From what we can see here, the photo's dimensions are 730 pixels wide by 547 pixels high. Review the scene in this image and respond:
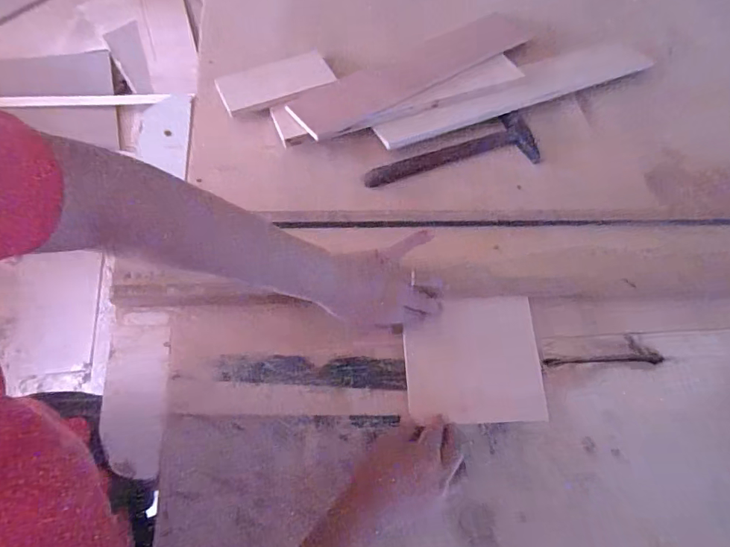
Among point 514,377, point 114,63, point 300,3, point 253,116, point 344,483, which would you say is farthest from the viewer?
point 114,63

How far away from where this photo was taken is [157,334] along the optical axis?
22.58 inches

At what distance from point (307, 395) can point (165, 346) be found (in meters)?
0.184

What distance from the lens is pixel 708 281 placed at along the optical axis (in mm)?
623

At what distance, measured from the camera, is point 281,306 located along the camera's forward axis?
1.933ft

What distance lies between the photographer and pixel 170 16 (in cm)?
151.3

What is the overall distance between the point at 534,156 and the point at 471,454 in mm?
430

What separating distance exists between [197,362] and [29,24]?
151.7 cm

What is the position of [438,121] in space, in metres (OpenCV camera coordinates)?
(0.109, -0.224, 0.676)

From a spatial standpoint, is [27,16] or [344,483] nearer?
[344,483]

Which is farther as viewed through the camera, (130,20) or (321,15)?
(130,20)

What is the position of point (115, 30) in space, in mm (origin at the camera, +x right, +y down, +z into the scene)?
(-779, -761, 1460)

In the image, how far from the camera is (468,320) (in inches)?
23.58

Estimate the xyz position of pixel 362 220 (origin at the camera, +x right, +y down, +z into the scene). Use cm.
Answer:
(-0.4, -7.2, 62.6)

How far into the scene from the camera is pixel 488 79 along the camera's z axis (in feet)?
2.282

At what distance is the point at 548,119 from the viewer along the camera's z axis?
0.693 m

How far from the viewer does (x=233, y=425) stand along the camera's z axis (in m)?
0.550

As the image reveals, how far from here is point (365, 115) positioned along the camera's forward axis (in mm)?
670

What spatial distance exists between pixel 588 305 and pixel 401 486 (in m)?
0.340

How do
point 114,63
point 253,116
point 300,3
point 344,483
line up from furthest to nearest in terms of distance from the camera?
point 114,63 → point 300,3 → point 253,116 → point 344,483

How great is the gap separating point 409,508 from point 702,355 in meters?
0.429

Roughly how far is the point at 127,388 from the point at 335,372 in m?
0.244

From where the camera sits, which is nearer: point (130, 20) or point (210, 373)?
point (210, 373)
